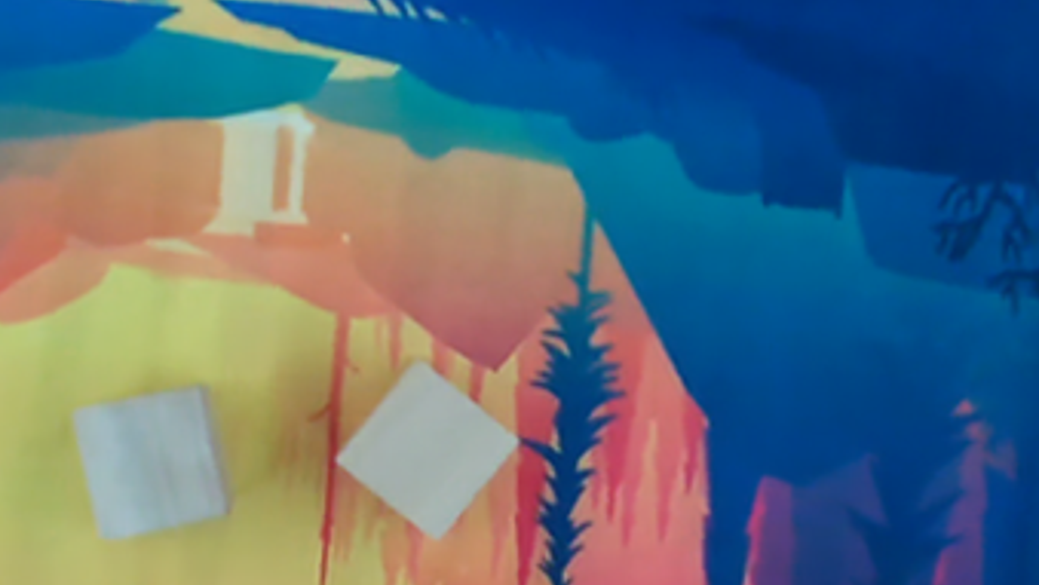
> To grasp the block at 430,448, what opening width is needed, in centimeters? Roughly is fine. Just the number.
3
